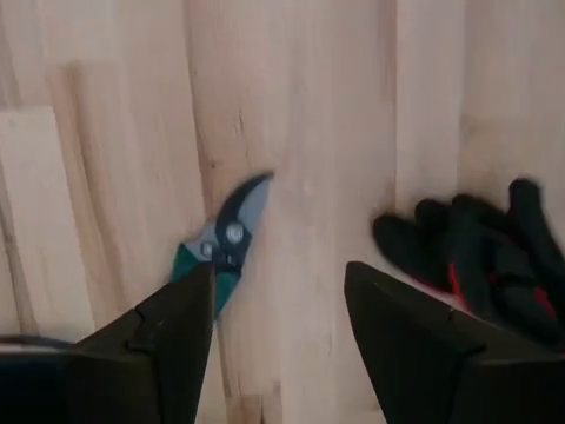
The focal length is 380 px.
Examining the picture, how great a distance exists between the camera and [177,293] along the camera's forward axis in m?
0.081

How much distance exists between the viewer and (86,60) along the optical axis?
23.8cm

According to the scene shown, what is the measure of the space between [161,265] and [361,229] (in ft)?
0.491

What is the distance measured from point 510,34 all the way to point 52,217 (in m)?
0.340

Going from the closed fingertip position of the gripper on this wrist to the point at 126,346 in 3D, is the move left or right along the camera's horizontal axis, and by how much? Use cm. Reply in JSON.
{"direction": "left", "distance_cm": 2.5}

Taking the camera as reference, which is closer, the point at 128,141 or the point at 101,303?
the point at 128,141

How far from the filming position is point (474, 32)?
0.269 meters

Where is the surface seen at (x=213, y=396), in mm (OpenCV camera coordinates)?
(-56, 148, 300)

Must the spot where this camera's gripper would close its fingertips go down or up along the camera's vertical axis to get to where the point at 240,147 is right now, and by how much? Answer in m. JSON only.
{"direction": "up", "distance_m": 0.064}

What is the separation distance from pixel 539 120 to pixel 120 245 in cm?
31.4

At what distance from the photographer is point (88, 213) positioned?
0.846ft

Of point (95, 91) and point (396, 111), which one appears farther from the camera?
point (396, 111)

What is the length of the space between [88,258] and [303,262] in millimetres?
157

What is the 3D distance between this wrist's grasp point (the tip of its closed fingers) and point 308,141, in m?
0.174

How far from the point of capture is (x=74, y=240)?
0.260m

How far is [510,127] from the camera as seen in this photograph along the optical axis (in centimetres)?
28.6

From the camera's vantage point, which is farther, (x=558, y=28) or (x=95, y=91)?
(x=558, y=28)

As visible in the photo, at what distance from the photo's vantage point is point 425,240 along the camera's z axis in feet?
0.911

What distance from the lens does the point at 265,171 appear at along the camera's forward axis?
0.269m

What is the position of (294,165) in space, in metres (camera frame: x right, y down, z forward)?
(0.008, -0.033, 0.271)

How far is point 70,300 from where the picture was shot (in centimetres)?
26.9

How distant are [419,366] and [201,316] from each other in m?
0.047

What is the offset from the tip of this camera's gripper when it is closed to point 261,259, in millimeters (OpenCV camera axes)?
(-16, 15, 172)

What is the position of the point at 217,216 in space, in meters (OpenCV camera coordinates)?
(-0.047, 0.003, 0.270)

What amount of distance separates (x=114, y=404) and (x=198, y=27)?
24.8 cm
